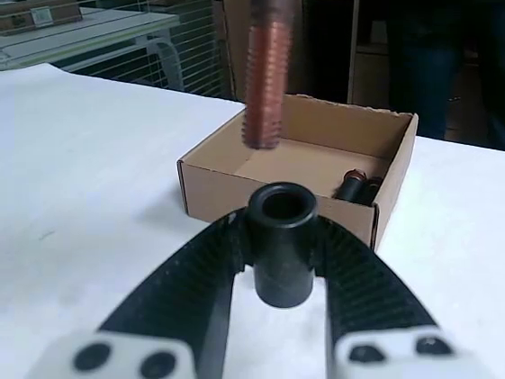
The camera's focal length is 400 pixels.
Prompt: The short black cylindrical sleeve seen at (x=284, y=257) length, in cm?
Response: about 4.3 centimeters

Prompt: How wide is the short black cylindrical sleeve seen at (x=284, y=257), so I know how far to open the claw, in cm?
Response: about 1.7 centimeters

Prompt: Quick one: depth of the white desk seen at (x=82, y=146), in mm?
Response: about 419 millimeters

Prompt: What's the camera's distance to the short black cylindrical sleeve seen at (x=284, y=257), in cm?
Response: about 12.1 centimeters

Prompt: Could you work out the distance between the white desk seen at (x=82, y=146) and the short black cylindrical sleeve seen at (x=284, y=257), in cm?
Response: about 37.1 centimeters

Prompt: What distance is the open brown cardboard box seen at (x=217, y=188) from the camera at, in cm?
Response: about 30.3 centimeters

